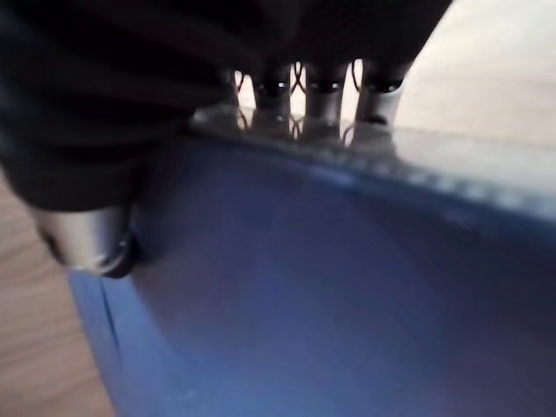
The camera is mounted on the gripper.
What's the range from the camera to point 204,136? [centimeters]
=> 6.4
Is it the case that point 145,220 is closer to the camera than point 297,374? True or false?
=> false
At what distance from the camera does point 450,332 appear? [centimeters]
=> 4.4
